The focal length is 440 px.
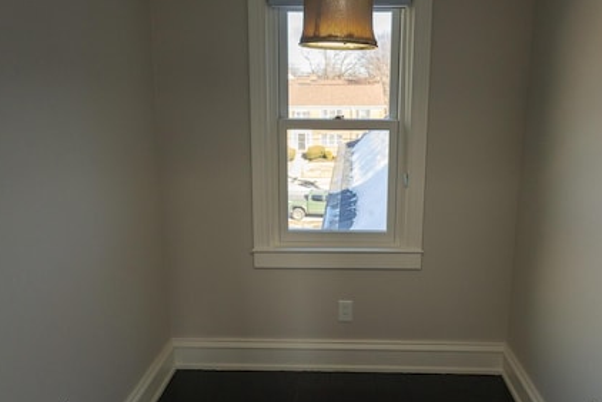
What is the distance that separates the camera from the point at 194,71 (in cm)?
225

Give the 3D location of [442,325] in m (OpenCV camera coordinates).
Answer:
(0.79, 0.68, 2.47)

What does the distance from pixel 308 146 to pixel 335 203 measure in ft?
1.15

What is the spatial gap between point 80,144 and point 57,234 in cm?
33

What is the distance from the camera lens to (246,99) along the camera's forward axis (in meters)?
2.26

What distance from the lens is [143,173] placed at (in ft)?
7.17

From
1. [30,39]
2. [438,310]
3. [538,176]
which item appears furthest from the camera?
[438,310]

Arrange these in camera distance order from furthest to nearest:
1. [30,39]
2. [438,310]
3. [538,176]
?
[438,310] > [538,176] > [30,39]

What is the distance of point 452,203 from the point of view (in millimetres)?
2289

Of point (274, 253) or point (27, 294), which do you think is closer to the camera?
point (27, 294)

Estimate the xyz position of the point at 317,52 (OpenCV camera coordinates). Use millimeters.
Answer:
(89, -777, 2251)

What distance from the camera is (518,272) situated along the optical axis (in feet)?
7.41

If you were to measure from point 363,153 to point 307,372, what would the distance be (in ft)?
4.10

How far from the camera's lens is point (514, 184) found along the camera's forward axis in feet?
7.31

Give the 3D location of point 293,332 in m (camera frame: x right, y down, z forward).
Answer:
(-0.03, 0.72, 2.55)

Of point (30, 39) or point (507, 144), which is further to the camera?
point (507, 144)

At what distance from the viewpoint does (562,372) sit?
182 cm

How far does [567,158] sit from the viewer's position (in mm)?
1741

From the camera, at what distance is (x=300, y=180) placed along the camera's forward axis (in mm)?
2431

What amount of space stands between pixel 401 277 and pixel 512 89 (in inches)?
44.8

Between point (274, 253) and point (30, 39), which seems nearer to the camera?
point (30, 39)

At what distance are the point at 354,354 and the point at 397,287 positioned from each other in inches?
17.8

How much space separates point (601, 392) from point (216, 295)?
181 cm
